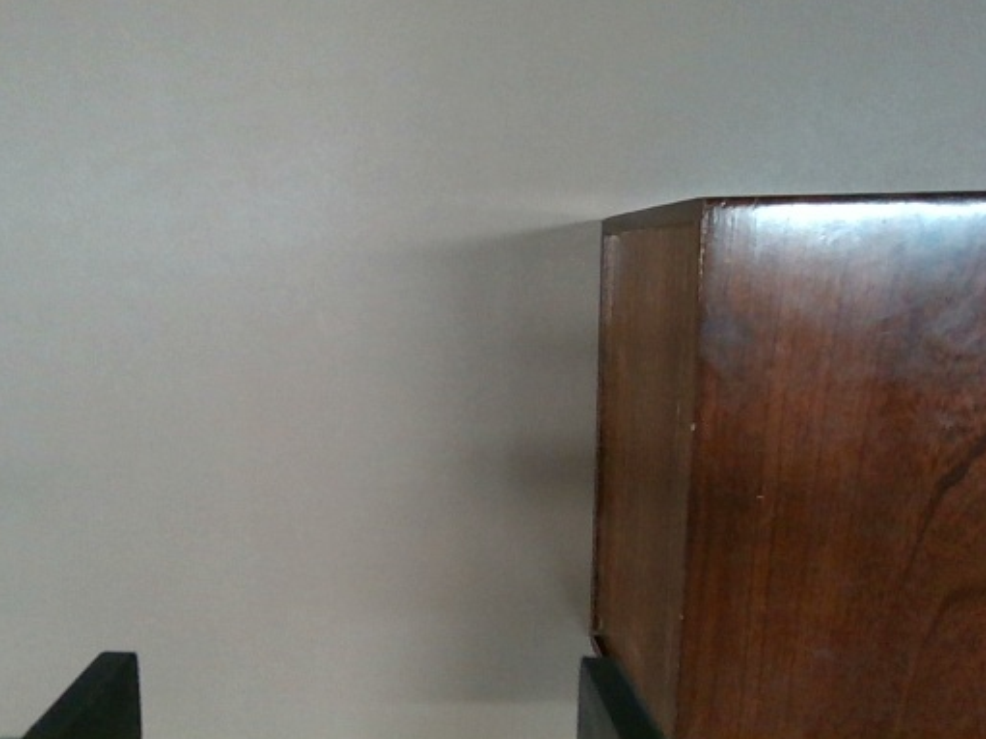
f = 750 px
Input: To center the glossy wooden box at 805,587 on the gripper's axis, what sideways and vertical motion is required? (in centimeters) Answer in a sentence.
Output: In the end effector's frame, pointing the fingers straight at the glossy wooden box at 805,587 calls for a shift of 22.4 centimeters right and 5.1 centimeters down.
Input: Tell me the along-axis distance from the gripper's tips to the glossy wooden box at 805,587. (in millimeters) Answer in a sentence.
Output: In the pointing direction, the distance still to close between the jaws and the glossy wooden box at 805,587 is 230 millimeters.
